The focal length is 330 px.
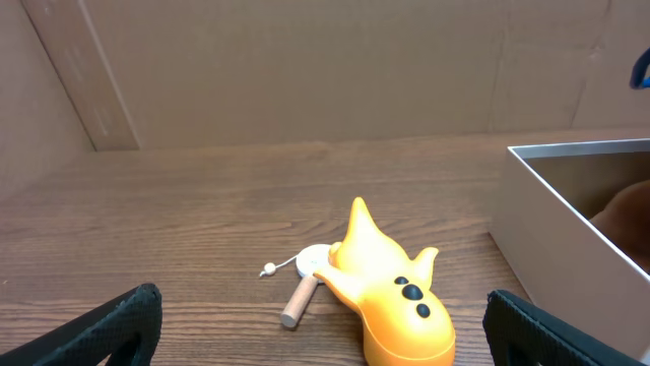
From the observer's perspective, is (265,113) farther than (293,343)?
Yes

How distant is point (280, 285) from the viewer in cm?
32.4

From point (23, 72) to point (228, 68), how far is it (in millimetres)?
340

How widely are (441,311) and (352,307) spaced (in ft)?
0.213

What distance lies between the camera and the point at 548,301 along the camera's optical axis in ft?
0.842

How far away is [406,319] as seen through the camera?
20.4 cm

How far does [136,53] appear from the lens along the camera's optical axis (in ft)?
1.835

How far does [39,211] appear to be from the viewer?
0.483 metres

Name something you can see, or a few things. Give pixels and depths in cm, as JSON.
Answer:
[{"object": "peg", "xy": [301, 301], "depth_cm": 28.6}]

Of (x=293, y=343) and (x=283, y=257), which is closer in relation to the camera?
(x=293, y=343)

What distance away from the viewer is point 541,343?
71 mm

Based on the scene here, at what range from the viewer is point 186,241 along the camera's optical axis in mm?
395

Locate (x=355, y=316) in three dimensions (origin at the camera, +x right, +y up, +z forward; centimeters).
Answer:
(2.6, -11.5, 28.6)

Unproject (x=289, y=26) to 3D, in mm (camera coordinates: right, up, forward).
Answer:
(-58, 251, 524)

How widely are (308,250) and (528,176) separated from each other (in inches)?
8.59

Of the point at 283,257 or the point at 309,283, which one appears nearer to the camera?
the point at 309,283

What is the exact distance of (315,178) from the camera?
19.69 inches

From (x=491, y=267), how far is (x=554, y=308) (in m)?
0.073
